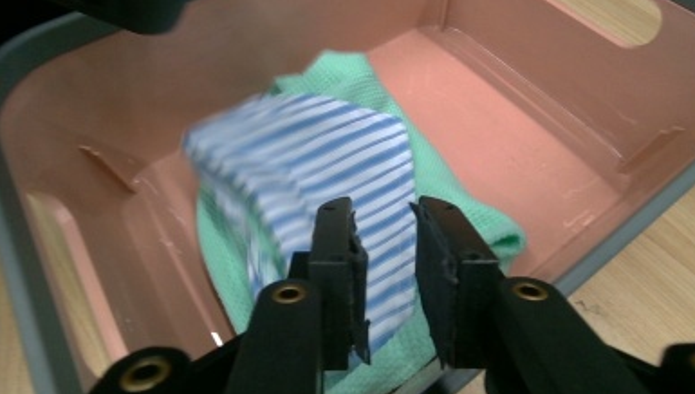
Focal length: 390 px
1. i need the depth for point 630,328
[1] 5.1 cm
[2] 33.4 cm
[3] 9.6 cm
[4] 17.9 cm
[4]
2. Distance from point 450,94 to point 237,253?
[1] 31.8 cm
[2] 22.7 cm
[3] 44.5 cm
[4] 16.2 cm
[4]
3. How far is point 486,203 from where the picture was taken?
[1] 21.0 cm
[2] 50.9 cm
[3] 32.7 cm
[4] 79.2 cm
[1]
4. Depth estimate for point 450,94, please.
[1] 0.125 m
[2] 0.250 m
[2]
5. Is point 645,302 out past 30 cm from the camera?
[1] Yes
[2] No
[2]
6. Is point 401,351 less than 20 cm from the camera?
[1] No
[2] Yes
[2]
